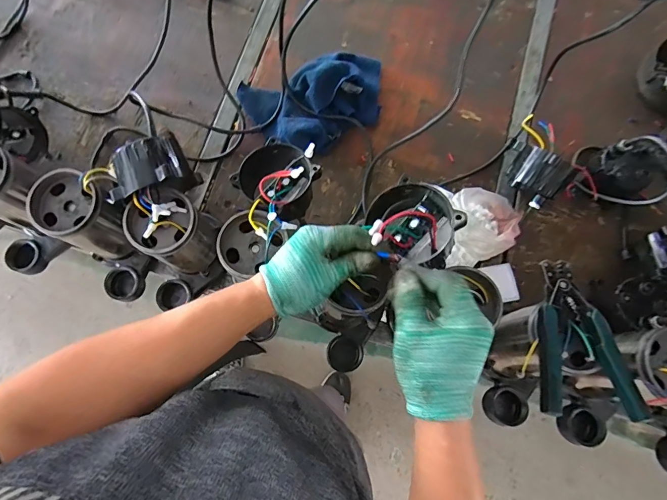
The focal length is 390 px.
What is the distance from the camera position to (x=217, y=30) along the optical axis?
75.9 cm

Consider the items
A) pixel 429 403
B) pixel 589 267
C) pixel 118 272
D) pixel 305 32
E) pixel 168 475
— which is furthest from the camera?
pixel 305 32

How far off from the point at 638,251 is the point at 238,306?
2.052 ft

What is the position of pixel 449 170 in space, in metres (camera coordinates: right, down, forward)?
(0.201, -0.140, 0.714)

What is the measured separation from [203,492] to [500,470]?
135.2 cm

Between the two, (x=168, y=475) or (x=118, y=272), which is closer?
(x=168, y=475)

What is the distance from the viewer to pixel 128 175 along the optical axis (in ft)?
1.499

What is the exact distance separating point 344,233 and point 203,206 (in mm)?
370

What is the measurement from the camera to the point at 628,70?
78.1cm

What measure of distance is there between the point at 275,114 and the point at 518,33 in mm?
497

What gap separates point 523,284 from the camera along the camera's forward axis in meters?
0.672

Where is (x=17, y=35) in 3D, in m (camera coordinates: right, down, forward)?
(-0.631, -0.427, 0.735)

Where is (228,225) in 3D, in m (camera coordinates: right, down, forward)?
(-0.136, -0.031, 0.489)

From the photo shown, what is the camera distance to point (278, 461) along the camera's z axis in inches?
12.63

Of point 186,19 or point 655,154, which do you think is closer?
point 655,154

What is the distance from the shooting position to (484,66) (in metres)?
0.771

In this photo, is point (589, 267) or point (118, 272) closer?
point (118, 272)

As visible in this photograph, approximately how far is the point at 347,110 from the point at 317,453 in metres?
0.538

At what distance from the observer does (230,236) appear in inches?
19.67

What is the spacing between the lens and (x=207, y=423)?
33.4 centimetres

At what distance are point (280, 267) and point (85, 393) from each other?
20.3 centimetres

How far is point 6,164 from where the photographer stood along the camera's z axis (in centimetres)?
49.5

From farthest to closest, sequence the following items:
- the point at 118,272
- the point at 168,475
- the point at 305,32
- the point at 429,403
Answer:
the point at 305,32 → the point at 118,272 → the point at 429,403 → the point at 168,475
